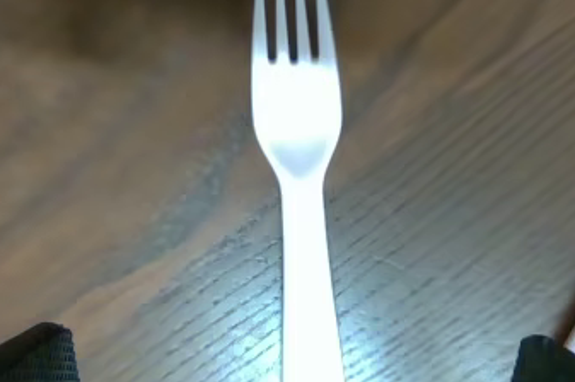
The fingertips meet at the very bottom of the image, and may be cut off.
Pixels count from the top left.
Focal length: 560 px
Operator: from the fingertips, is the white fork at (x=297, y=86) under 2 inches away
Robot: Nope.
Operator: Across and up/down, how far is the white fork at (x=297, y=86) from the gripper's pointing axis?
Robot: 0.1 inches to the right / 1.1 inches up.
